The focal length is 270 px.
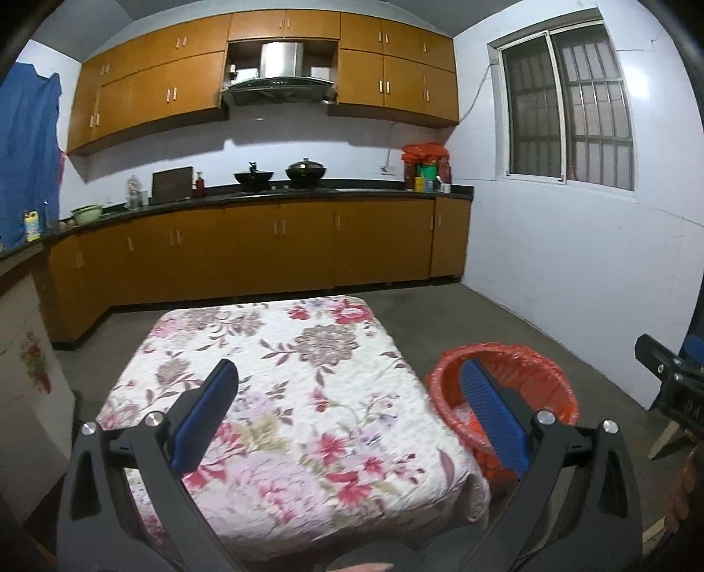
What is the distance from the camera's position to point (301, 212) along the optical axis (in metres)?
1.780

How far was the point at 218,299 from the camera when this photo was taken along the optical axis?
1.852m

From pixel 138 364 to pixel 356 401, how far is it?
44.3cm

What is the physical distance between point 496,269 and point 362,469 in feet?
6.571

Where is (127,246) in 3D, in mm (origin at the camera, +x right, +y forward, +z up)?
(-1647, 1481, 302)

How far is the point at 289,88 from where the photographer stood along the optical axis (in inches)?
61.99

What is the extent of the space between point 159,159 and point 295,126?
1283 mm

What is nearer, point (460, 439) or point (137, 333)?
point (460, 439)

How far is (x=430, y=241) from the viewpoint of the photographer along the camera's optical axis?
2.109m

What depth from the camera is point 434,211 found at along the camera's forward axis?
202.3cm

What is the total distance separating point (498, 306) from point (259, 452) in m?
2.034

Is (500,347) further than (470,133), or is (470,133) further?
(470,133)

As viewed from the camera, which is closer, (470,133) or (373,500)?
(373,500)

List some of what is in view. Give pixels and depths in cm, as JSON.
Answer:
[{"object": "floral-cloth table", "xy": [282, 379], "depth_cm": 43.0}]

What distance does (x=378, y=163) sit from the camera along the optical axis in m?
2.333

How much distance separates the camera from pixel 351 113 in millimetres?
2032

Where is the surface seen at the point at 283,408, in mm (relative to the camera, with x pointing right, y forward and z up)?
(-99, 363, -180)

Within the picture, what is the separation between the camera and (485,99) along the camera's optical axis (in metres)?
1.597
